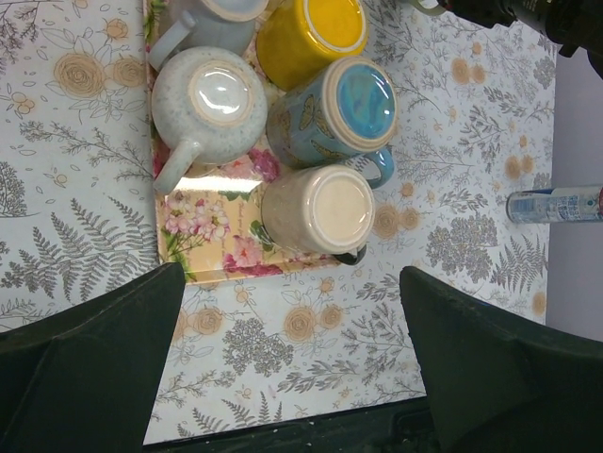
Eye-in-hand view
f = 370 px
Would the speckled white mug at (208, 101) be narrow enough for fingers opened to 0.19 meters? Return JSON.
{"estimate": true}

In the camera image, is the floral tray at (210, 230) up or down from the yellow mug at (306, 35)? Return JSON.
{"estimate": "down"}

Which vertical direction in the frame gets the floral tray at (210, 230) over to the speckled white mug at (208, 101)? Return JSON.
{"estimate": "up"}

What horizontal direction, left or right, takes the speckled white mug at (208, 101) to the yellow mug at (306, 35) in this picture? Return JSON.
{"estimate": "right"}

